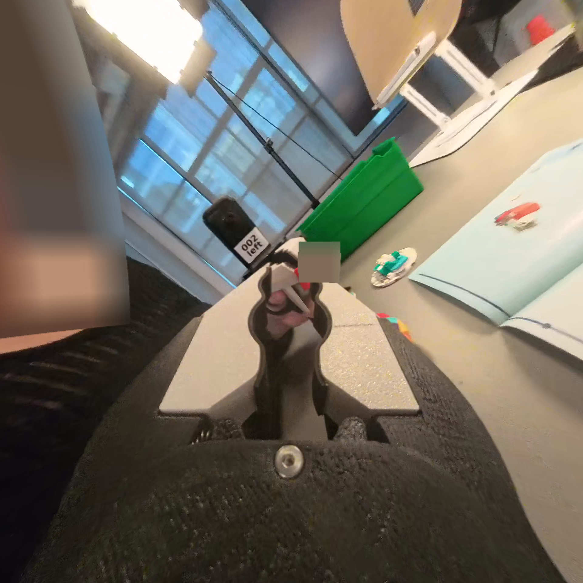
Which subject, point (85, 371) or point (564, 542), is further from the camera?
point (85, 371)

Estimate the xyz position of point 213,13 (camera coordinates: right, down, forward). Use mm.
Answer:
(-744, -2645, 2327)

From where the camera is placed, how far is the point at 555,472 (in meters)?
0.096

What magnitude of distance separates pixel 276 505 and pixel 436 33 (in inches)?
23.40

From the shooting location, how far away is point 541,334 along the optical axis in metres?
0.117

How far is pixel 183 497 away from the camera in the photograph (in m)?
0.045

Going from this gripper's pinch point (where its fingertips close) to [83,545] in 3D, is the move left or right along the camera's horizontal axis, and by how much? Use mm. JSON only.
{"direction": "left", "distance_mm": 34}

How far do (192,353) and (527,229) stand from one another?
23.4 centimetres

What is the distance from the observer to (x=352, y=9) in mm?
526

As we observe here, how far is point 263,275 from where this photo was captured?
0.400 feet

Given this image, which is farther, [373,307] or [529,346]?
[373,307]

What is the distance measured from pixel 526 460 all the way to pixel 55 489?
25.3 cm

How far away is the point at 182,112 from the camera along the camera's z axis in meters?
2.717

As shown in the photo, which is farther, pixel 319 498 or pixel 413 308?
pixel 413 308

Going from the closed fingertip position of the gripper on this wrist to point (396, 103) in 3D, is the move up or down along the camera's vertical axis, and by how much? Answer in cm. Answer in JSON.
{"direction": "up", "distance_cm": 191.7}

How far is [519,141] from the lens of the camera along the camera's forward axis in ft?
0.963

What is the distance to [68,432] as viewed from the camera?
166 mm

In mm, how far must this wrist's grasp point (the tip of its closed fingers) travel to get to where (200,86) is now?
3398

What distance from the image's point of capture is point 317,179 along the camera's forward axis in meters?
2.839

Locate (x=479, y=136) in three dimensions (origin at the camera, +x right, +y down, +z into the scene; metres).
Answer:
(0.309, -0.255, 0.403)

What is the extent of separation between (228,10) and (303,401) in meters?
3.491

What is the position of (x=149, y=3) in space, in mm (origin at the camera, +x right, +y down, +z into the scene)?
(-428, -868, 737)

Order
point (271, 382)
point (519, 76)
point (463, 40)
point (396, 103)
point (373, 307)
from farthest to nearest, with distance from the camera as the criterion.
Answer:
point (396, 103) > point (463, 40) > point (519, 76) > point (271, 382) > point (373, 307)

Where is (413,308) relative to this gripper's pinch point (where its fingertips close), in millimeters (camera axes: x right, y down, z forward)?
(115, 29, 76)

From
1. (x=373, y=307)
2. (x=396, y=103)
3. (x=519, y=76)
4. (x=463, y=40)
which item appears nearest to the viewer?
(x=373, y=307)

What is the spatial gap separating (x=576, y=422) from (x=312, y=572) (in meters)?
0.131

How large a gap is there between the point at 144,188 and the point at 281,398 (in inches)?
144.76
